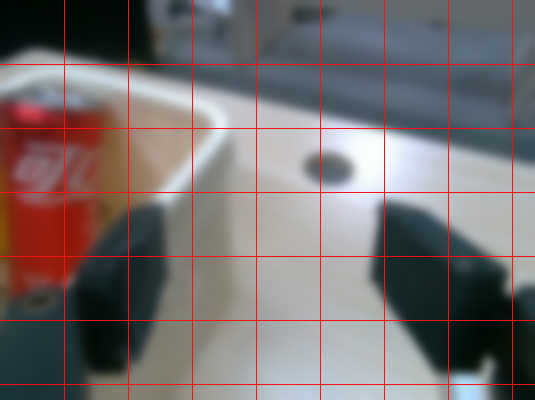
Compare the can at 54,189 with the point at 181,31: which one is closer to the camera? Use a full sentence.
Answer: Checking the can at 54,189 against the point at 181,31, the one with less depth is the can at 54,189.
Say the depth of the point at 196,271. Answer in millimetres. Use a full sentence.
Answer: The point at 196,271 sits 190 mm from the camera.
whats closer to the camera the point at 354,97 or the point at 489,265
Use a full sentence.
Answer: In the depth comparison of the point at 354,97 and the point at 489,265, the closer one is the point at 489,265.
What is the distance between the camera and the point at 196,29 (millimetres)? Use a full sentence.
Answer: From the viewpoint of this photo, the point at 196,29 is 2061 mm away.
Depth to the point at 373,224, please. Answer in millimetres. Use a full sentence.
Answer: The estimated depth of the point at 373,224 from the camera is 323 mm.
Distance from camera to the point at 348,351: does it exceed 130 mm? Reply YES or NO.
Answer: YES
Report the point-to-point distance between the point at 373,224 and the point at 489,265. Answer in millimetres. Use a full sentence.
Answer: The vector from the point at 373,224 to the point at 489,265 has a length of 259 mm.
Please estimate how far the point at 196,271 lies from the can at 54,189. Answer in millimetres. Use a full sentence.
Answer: distance from the point at 196,271 to the can at 54,189 is roughly 93 mm
